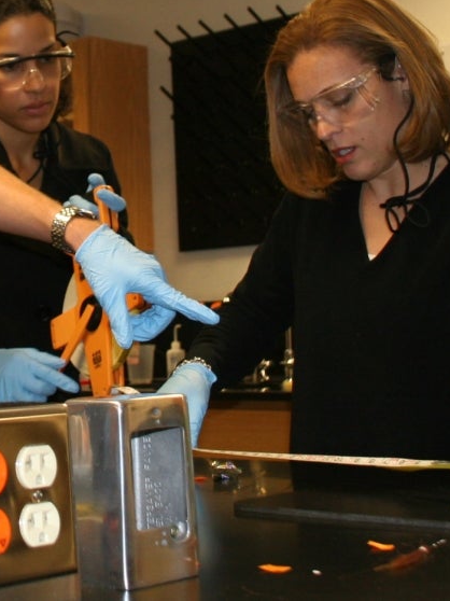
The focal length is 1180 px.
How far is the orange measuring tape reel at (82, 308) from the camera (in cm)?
164.4
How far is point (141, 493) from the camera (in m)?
0.899
